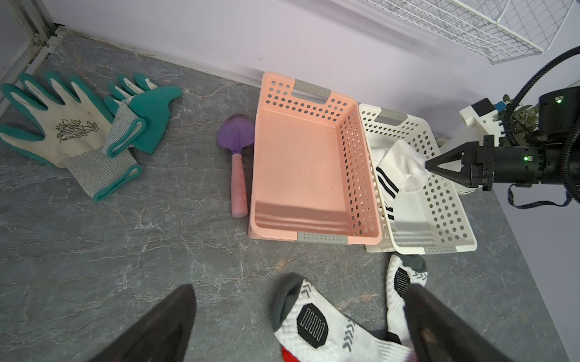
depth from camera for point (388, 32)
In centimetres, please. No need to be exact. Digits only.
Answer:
44
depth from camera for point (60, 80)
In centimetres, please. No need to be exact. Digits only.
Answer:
34
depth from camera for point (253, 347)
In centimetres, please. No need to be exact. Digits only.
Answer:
30
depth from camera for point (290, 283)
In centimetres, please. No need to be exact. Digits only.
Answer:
34
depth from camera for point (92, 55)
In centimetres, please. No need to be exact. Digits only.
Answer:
40
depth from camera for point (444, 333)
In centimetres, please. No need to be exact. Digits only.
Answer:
7
